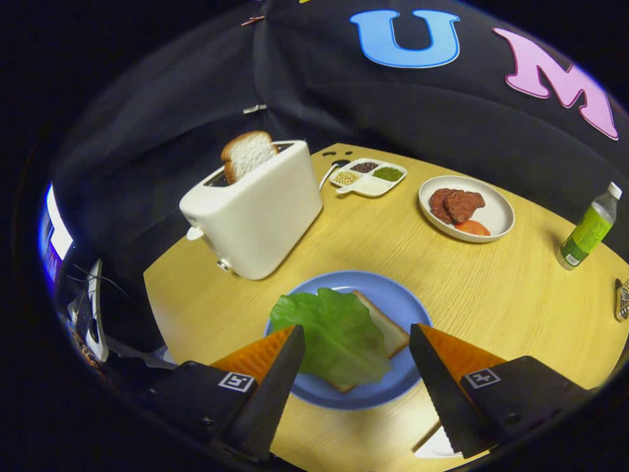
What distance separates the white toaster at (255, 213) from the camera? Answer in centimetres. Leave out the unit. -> 27.6
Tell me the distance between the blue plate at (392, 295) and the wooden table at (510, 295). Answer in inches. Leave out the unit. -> 7.3
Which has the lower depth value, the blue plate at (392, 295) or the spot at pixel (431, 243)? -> blue plate at (392, 295)
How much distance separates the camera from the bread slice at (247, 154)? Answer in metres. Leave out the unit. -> 0.281
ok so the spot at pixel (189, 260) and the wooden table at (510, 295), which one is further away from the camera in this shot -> spot at pixel (189, 260)
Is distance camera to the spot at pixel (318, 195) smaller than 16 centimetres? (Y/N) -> N
